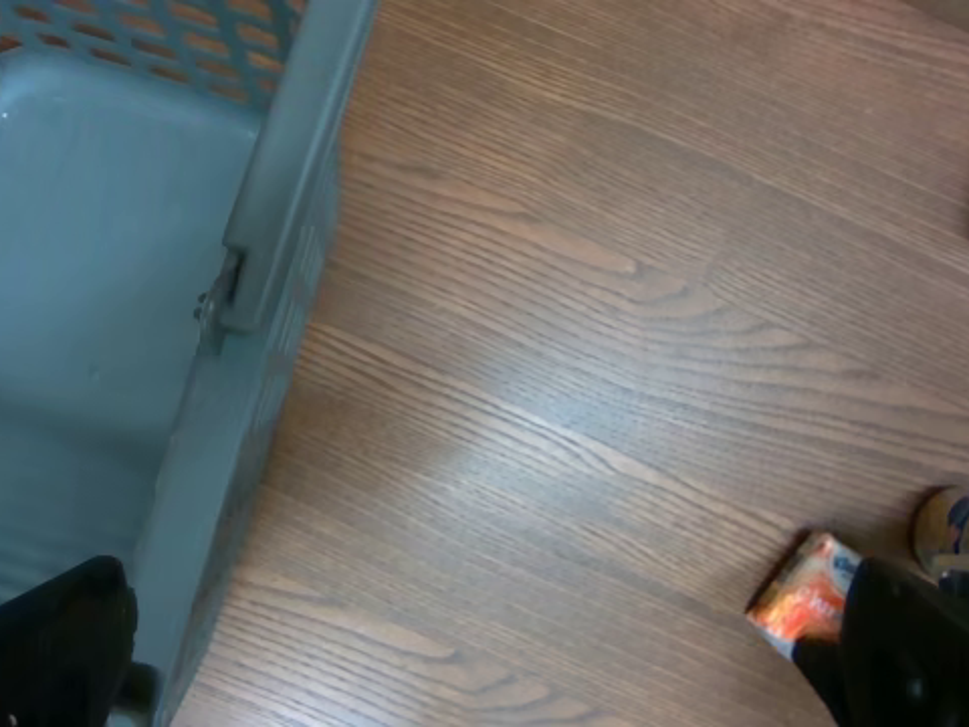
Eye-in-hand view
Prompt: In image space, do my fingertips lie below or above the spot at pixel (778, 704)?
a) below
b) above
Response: b

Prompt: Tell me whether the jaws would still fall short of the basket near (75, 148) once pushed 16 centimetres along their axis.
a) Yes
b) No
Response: a

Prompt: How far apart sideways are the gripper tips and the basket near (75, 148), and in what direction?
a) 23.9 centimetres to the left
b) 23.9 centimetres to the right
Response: a

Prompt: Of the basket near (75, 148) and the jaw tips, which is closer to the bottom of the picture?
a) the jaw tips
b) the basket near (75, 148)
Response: a

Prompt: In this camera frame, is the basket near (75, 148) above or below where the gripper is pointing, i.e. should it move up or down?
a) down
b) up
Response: b

